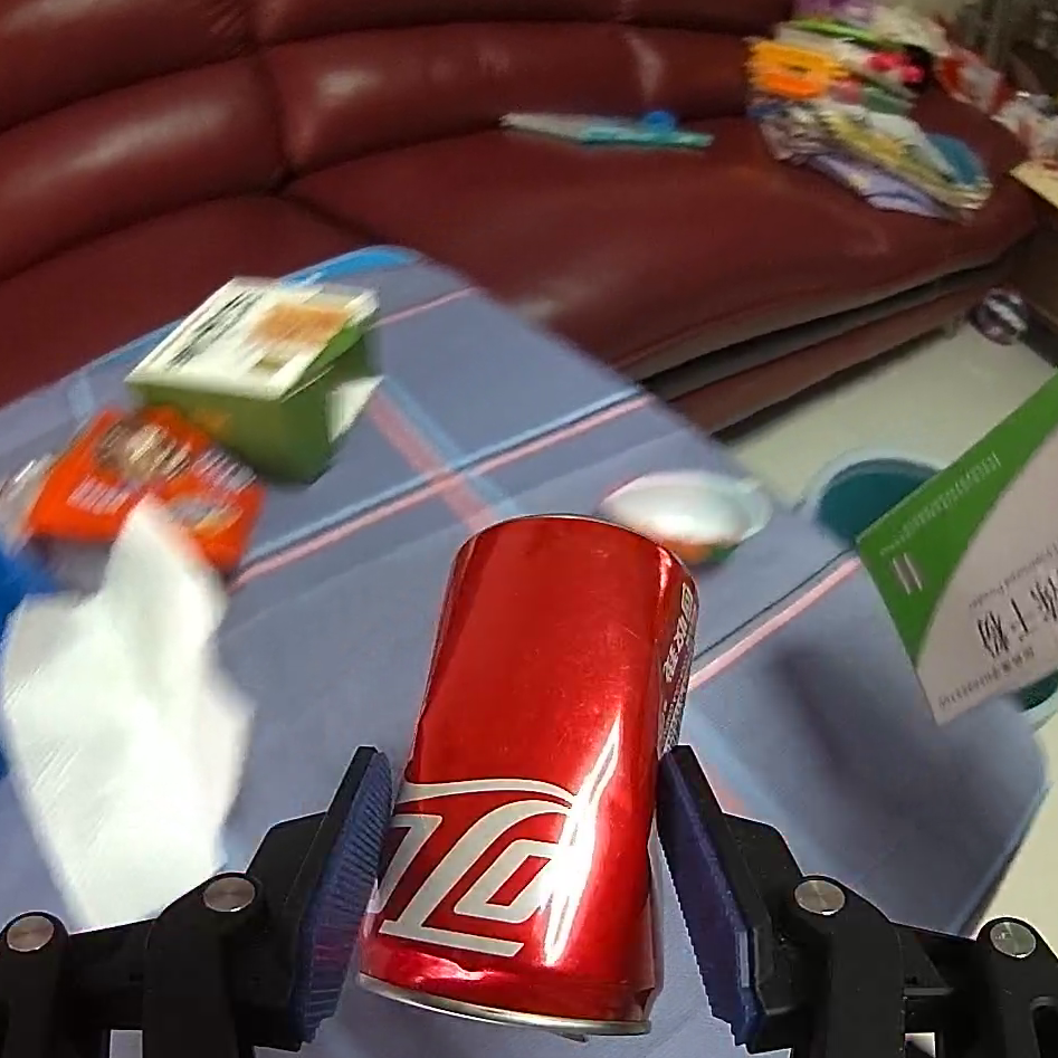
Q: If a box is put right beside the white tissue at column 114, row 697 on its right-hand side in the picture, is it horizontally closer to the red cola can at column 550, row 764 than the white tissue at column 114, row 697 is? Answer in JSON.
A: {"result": "yes"}
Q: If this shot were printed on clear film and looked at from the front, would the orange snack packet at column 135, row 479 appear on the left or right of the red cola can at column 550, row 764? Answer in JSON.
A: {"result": "left"}
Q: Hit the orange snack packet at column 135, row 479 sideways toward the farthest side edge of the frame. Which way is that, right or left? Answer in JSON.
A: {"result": "right"}
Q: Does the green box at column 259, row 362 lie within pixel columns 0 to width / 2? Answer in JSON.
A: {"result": "yes"}
